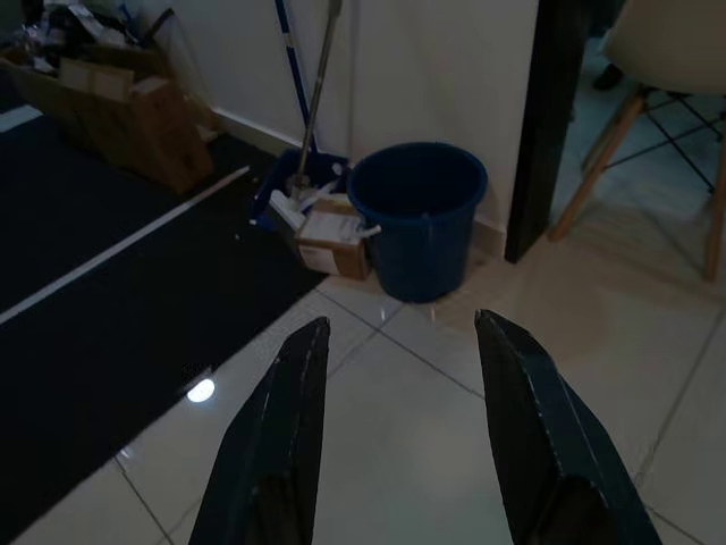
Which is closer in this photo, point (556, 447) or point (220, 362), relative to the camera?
point (556, 447)

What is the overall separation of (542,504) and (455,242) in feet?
2.72

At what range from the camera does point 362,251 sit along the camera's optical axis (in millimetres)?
1013

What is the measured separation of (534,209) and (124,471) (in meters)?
0.95

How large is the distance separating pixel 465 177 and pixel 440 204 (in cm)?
11.1

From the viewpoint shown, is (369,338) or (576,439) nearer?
(576,439)

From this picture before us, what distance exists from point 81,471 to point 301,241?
0.60 metres

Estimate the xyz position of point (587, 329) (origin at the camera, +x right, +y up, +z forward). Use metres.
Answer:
(0.424, -0.121, 0.914)

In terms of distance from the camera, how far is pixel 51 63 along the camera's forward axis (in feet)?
4.62

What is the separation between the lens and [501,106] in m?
0.84

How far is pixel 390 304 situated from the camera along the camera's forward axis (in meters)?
1.02

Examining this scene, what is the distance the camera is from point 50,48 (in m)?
1.37

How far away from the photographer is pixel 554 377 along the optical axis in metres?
0.08

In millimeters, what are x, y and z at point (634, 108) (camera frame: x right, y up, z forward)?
(498, 300, 884)

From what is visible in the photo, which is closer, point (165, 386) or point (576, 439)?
point (576, 439)

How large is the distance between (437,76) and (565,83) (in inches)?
9.04

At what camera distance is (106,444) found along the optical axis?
0.87 metres

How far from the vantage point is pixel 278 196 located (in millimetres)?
1198

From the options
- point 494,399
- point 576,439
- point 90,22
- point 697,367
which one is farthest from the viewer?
point 90,22

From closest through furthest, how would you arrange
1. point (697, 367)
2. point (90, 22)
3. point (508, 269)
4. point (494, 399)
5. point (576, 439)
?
point (576, 439)
point (494, 399)
point (697, 367)
point (508, 269)
point (90, 22)

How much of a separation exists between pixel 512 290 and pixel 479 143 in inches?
12.49

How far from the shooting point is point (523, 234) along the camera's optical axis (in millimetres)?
1011

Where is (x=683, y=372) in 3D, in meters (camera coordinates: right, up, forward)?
(0.558, -0.187, 0.834)
